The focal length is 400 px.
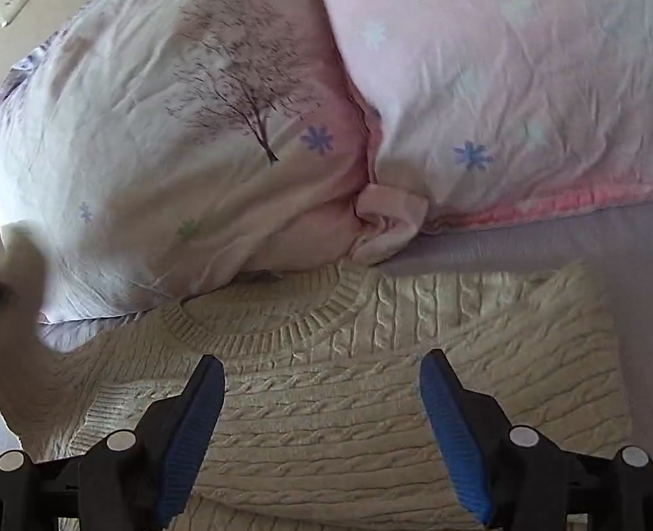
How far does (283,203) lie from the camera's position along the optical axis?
28.4cm

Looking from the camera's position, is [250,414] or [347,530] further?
[250,414]

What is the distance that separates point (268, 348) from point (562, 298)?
20.7 cm

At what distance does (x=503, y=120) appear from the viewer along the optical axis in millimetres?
209

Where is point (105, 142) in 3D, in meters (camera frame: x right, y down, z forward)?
(-0.169, -0.094, 0.261)

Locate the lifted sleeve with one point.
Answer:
(12, 330)

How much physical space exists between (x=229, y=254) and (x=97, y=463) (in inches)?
9.79

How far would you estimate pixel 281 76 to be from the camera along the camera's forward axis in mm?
249

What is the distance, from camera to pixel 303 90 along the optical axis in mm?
255

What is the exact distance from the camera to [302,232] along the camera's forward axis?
0.297 meters

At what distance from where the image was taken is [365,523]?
18.0cm

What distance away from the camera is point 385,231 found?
11.58 inches

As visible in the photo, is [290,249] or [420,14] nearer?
[420,14]

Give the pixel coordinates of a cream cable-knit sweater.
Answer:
(357,421)

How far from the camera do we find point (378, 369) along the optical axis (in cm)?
25.0

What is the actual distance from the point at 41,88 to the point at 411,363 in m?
0.363

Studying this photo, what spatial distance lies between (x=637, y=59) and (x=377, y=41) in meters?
0.162

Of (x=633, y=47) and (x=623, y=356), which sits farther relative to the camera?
(x=623, y=356)

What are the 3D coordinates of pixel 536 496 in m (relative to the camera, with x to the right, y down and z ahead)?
(0.039, 0.043, 0.057)
